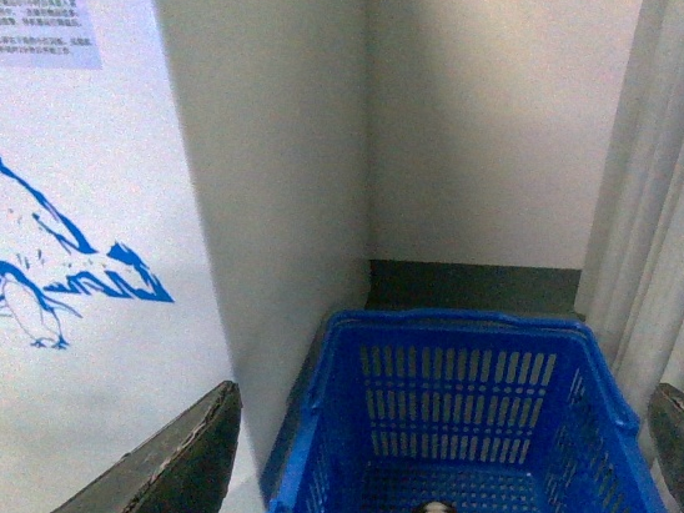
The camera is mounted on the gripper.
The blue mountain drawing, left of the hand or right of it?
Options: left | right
left

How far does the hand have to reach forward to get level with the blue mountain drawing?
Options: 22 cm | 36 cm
22 cm

